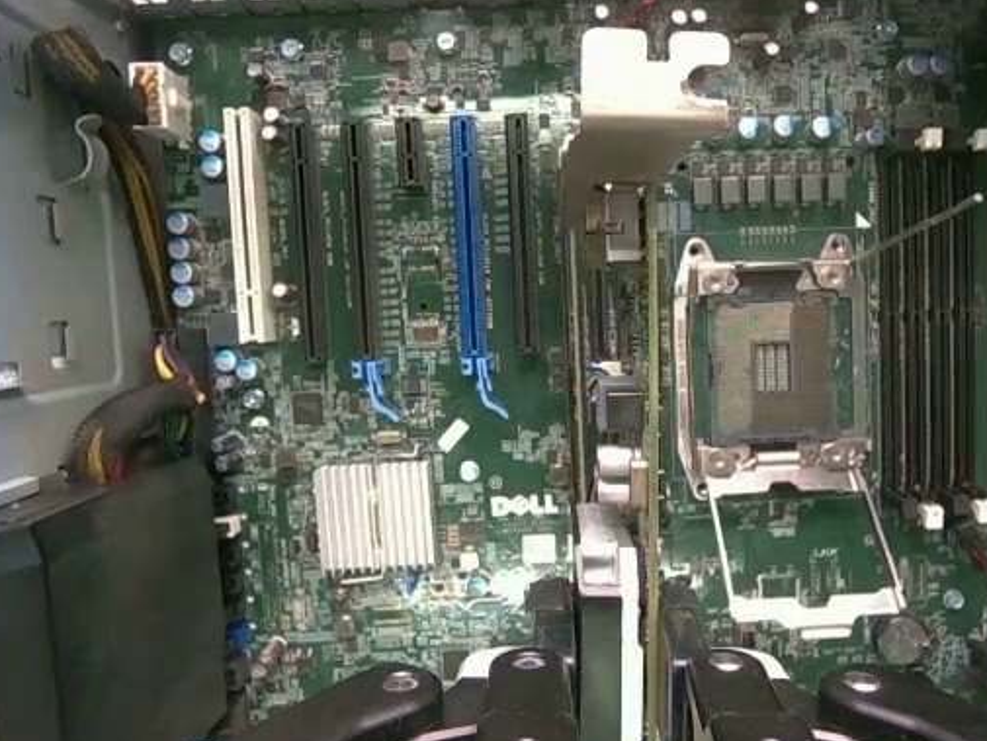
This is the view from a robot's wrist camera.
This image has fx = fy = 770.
Q: Is a heatsink in the frame? Write 1 for yes and 0 for no.
A: 1
Q: Find the open CPU socket and give the pixel. (Use 'N/A' if it's out of view.)
A: (776, 360)
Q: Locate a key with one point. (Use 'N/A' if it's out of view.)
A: N/A
